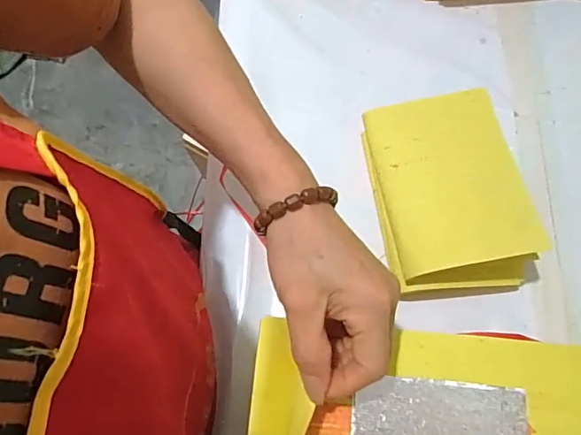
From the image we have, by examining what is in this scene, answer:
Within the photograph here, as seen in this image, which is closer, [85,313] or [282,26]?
[85,313]

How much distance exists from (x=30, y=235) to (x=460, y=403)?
25.3 centimetres

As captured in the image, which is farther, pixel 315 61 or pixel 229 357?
pixel 315 61

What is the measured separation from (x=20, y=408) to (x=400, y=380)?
20.9 centimetres

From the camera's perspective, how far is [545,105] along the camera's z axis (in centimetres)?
50.4

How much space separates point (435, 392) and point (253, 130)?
190 millimetres

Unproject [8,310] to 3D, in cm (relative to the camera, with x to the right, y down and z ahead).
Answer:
(-9.5, 3.1, 16.6)

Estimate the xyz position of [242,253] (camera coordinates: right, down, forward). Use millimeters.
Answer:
(-44, 32, 445)

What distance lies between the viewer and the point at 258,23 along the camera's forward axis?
0.525 meters

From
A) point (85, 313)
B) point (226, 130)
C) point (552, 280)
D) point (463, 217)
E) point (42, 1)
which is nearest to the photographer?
point (85, 313)

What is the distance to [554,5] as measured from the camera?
0.539 m

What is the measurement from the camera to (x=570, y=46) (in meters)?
0.519

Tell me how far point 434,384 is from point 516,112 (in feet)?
1.057

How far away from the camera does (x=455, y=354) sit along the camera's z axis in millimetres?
306

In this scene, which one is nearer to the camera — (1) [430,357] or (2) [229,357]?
(1) [430,357]

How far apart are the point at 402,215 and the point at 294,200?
173 millimetres

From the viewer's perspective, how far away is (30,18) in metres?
0.237

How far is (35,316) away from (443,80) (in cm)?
44.9

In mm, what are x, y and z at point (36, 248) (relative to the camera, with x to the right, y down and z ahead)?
(-90, 11, 176)

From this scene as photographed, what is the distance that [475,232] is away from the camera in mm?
390

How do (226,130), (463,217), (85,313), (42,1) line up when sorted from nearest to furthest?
(85,313)
(42,1)
(226,130)
(463,217)

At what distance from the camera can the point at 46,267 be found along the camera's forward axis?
178 millimetres

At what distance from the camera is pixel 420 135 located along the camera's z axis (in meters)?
0.433
